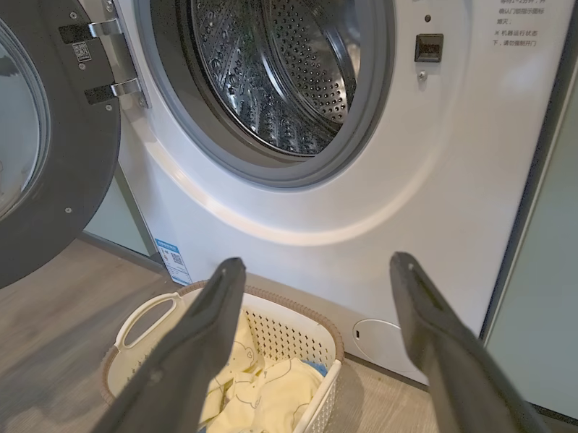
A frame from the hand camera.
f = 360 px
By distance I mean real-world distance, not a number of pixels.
Measured point to point, point 324,288 and point 509,159 are 0.302 m apart.
Out of point 5,67 and point 122,360, closest to the camera is point 5,67.
Compared with point 422,168, point 324,288 is farther from the lens by 0.168 m.
